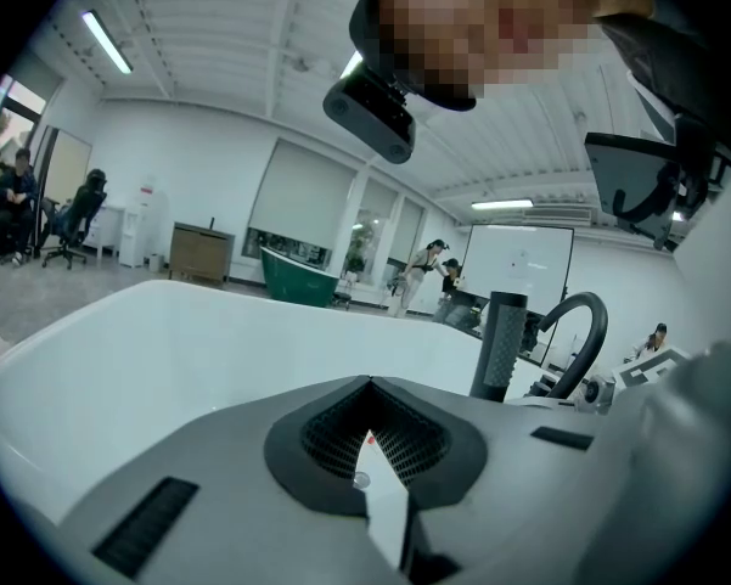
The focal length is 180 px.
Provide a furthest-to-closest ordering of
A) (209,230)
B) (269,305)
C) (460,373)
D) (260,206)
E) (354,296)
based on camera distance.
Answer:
1. (354,296)
2. (260,206)
3. (209,230)
4. (460,373)
5. (269,305)

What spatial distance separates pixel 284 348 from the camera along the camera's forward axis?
2.010 feet

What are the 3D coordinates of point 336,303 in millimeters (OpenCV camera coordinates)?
(-509, 192, 3165)

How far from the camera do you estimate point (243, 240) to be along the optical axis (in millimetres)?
2574

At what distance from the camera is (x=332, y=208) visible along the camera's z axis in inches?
123.06

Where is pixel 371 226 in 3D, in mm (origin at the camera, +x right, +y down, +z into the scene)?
(120, -1314, 3524)

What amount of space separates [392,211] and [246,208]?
9.013 ft

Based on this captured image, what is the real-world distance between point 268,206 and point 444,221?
3.959 metres

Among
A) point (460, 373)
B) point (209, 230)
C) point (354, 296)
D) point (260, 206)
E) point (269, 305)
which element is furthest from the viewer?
point (354, 296)

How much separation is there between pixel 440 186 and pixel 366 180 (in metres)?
1.561

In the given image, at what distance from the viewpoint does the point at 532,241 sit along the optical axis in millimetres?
1438

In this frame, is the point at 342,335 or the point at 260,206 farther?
the point at 260,206

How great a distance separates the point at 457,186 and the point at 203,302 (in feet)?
13.449

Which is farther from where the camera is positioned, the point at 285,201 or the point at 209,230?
the point at 285,201

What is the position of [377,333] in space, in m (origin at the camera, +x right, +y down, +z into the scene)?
(0.053, 0.182, 0.792)

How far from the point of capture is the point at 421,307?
4.574 meters

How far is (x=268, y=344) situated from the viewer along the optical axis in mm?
589

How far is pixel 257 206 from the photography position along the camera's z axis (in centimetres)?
253.9

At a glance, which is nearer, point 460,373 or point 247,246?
point 460,373

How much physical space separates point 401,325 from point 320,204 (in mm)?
2907

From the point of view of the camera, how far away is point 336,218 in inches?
126.22

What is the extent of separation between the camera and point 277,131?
226.0 cm

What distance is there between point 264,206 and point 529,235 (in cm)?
361.9
